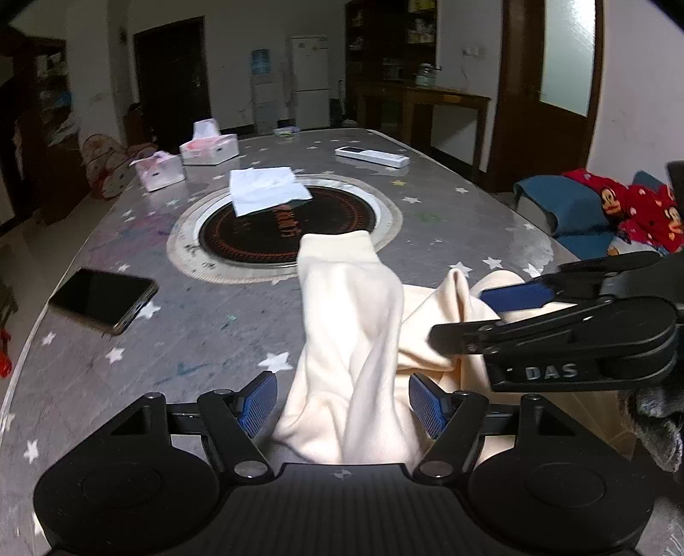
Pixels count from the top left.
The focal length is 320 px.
Behind the cream sweatshirt located at (351, 342), at a greater camera distance, sits the black phone located at (103, 299), by 5.2 centimetres.
From the lens, the white cloth located at (265, 192) is about 46.7 centimetres away.
The Euclidean distance from the white cloth located at (265, 192) to the cream sweatshirt located at (351, 342) measures 34.4 centimetres.
The range from the camera to the white remote located at (372, 156) is 58.2 centimetres.
The round black hotplate located at (287, 226) has a depth from the camera of 39.0 centimetres.
The depth at the grey star-patterned table located at (205, 333) is 24.5 centimetres.
The estimated depth of the surface at (511, 382) from the camera is 11.7 centimetres.
The estimated depth of the surface at (165, 125) from the camera is 345.4 centimetres.
